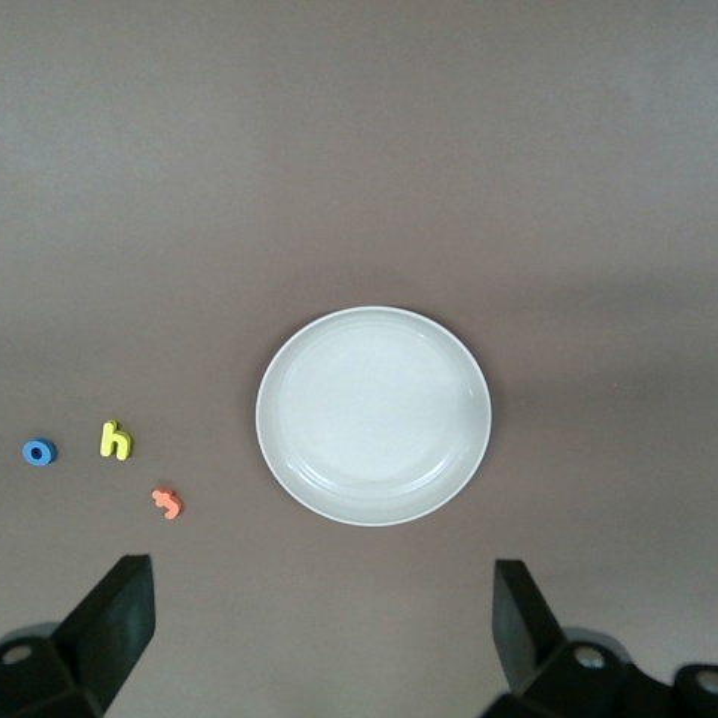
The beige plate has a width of 7.8 inches.
